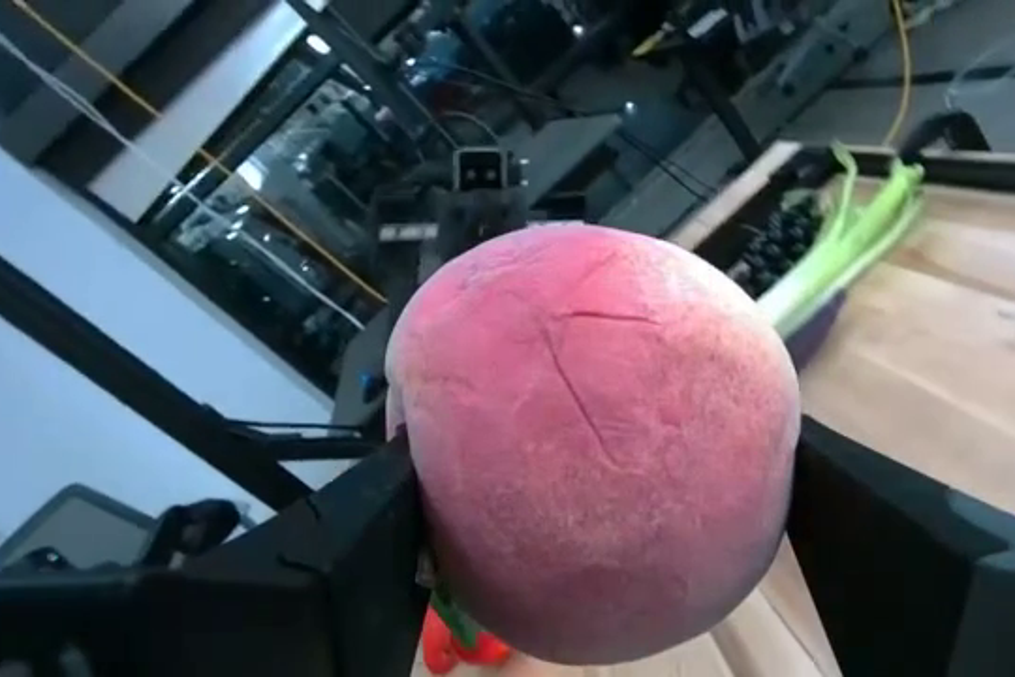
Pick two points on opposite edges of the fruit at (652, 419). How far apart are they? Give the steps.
Physical span ≈ 5.7 cm
Endpoints: (424, 496), (793, 372)
Apparent span = √((793 - 424)² + (496 - 372)²) = 389 px
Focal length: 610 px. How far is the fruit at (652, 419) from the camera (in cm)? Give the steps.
Depth = focal length · physical span / apparent span = 610 · 5.7 / 389 = 8.9 cm
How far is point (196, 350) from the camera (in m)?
3.221
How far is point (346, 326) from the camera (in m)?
3.707
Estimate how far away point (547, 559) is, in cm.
7.9
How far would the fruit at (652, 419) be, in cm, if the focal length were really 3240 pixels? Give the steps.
Depth = focal length · physical span / apparent span = 3240 · 5.7 / 389 = 47.5 cm
